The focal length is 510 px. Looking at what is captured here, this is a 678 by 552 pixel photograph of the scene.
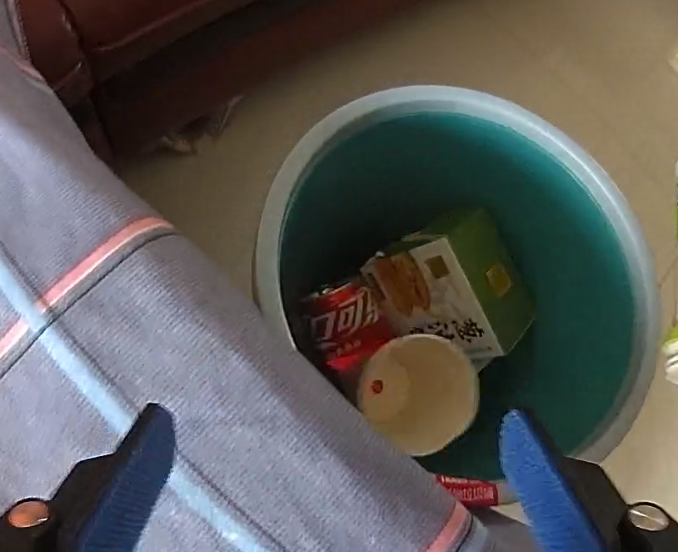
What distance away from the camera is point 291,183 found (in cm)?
24.7

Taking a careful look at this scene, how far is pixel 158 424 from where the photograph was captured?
10.1cm

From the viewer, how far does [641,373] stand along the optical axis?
9.68 inches

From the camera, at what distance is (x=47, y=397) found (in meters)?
0.14

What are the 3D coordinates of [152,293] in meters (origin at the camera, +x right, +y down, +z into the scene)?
(-0.061, 0.006, 0.161)

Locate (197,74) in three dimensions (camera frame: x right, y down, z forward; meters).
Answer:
(-0.159, -0.228, 0.533)

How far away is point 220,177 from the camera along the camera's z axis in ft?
2.37

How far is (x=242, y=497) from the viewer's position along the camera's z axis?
5.64 inches

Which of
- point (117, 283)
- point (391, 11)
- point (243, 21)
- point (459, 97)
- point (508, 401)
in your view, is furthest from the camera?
point (391, 11)

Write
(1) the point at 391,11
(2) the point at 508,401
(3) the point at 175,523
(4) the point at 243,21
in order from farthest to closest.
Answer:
(1) the point at 391,11, (4) the point at 243,21, (2) the point at 508,401, (3) the point at 175,523

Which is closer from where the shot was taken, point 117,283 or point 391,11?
point 117,283

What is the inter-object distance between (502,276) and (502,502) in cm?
18.4

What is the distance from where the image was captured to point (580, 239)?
31.7cm

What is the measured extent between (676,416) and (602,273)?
0.63 metres

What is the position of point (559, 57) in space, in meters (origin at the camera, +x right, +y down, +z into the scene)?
(0.470, -0.467, 0.950)

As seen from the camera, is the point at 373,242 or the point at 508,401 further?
the point at 373,242

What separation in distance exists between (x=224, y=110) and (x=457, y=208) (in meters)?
0.49

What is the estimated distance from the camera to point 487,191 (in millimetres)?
352

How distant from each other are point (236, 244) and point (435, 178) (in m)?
0.41

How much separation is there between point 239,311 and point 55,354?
65mm

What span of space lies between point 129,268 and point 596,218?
27.4cm

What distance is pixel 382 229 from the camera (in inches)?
15.22

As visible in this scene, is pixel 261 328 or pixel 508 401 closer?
pixel 261 328
